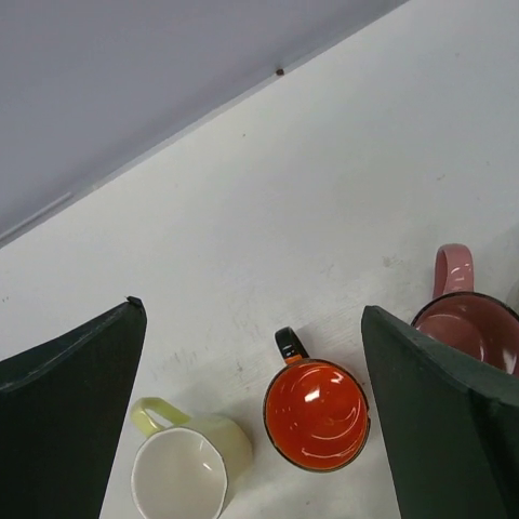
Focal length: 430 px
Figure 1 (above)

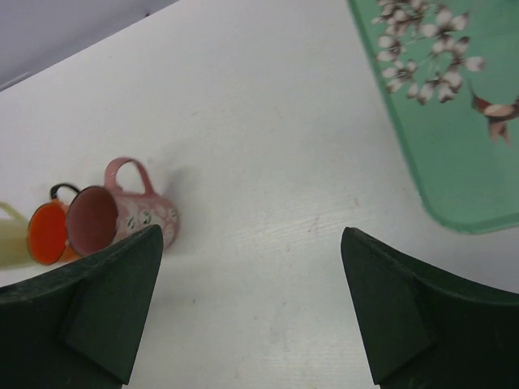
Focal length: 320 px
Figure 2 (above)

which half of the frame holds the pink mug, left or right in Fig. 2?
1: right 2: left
2
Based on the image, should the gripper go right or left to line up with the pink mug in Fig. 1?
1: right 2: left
1
